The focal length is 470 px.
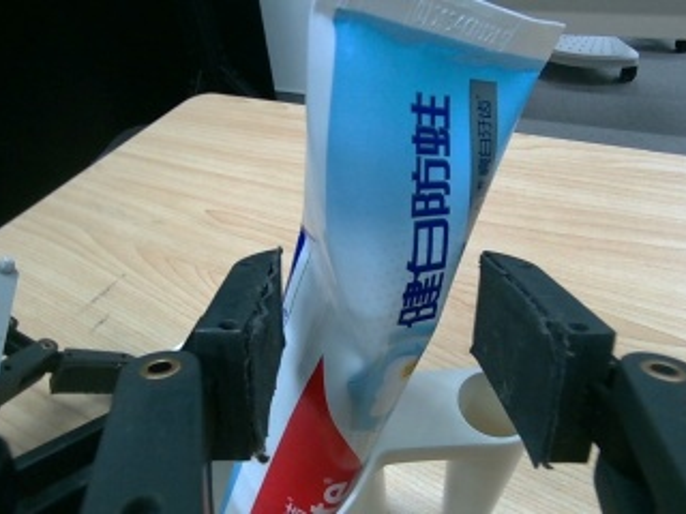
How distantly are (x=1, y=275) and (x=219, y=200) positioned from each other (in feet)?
0.73

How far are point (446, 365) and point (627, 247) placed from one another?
146 mm

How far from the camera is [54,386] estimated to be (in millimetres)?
225

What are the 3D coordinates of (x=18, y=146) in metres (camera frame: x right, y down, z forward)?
(-0.886, -0.301, 1.256)

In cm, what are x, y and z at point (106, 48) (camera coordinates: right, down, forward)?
(-70.5, -62.3, 137.3)

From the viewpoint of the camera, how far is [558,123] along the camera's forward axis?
5.016ft

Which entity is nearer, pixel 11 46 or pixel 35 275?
pixel 35 275

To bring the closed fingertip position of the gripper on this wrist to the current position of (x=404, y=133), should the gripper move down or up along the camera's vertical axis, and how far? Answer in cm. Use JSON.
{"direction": "up", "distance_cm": 2.4}

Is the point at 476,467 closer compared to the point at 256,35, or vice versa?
the point at 476,467

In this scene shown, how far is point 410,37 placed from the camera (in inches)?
2.56

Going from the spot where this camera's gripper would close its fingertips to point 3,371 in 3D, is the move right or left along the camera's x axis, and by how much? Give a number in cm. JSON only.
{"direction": "left", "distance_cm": 15.5}

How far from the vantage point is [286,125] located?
461 mm

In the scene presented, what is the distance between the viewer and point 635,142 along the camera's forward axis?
139.6cm

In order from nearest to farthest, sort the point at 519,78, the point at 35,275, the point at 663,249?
the point at 519,78 → the point at 663,249 → the point at 35,275

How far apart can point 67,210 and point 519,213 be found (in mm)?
365

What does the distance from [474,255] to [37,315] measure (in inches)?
11.44

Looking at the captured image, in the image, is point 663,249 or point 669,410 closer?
point 669,410

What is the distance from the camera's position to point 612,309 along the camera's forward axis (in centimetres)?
26.0

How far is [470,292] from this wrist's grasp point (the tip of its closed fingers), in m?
0.18

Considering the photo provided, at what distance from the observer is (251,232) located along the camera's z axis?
0.34 metres

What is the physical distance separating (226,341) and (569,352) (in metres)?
0.05

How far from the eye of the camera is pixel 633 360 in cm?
6.6

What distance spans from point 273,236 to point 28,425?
0.18 meters

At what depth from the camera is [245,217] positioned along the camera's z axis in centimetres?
35.7

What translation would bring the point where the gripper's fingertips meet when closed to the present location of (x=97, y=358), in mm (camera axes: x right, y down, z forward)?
(-132, 45, 122)

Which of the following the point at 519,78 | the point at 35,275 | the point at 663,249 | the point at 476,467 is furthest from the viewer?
the point at 35,275

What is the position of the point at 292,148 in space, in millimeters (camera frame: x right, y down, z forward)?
(-46, -99, 426)
